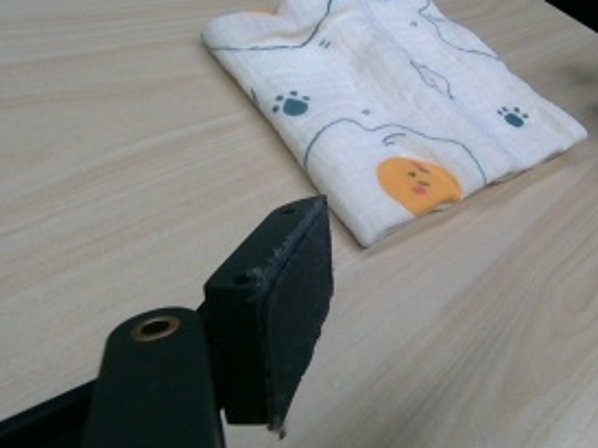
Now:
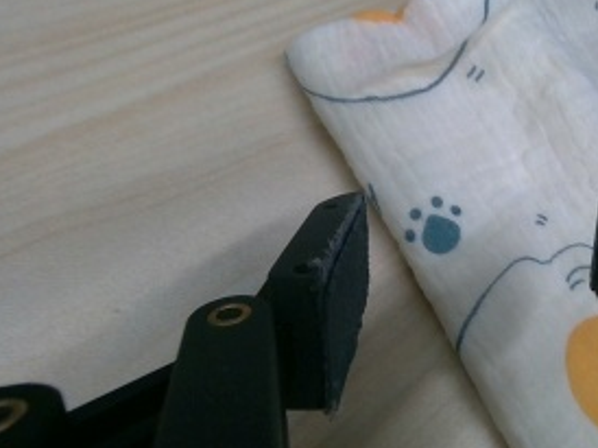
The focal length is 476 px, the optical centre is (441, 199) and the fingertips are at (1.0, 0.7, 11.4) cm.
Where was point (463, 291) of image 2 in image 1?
[307, 131]
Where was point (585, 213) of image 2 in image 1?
[396, 111]
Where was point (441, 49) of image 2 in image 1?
[300, 25]
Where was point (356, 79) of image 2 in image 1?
[245, 39]
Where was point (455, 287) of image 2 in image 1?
[301, 129]
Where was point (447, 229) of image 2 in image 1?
[300, 105]
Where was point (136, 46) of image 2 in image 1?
[100, 28]
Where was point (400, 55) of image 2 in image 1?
[274, 27]
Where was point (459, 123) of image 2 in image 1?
[313, 64]
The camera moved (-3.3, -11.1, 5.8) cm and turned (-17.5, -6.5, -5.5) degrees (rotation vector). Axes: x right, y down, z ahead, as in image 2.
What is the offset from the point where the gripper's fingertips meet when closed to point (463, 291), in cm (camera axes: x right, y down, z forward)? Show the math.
In image 1: (307, 131)
Lens distortion: small
With the camera's turn undone = (307, 131) rotated by (17.5, 6.5, 5.5) degrees = (369, -37)
Parallax in y = -37 - 291 = -328 px
Pixels from centre = -37 - 199 = -236 px
Depth = (focal length * move down - pixels from centre * move ahead) / parallax = (476 * (-11.1) - (-236) * 5.8) / (-328) = (-5283.6 - (-1368.8)) / (-328) = -3914.8 / (-328) = 11.9 cm
Right of the camera = (x - centre x) * depth / focal length = (463 - 441) * 11.9 / 476 = 0.6 cm
Down from the camera = (y - centre y) * depth / focal length = (291 - 199) * 11.9 / 476 = 2.3 cm
Offset = (right, down, depth) - fingertips = (0.6, 2.3, 11.9) - (1.0, 0.7, 11.4) = (-0.4, 1.6, 0.5) cm
Between the fingers? maybe
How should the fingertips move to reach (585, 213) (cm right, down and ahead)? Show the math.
In image 1: (396, 111)
Lens distortion: small
With the camera's turn undone = (396, 111) rotated by (17.5, 6.5, 5.5) degrees = (466, -55)
Parallax in y = -55 - 213 = -268 px
Pixels from centre = -55 - 199 = -254 px
Depth = (focal length * move down - pixels from centre * move ahead) / parallax = (476 * (-11.1) - (-254) * 5.8) / (-268) = (-5283.6 - (-1473.2)) / (-268) = -3810.4 / (-268) = 14.2 cm
Right of the camera = (x - centre x) * depth / focal length = (585 - 441) * 14.2 / 476 = 4.3 cm
Down from the camera = (y - centre y) * depth / focal length = (213 - 199) * 14.2 / 476 = 0.4 cm
Offset = (right, down, depth) - fingertips = (4.3, 0.4, 14.2) - (1.0, 0.7, 11.4) = (3.3, -0.3, 2.8) cm
Between the fingers? no
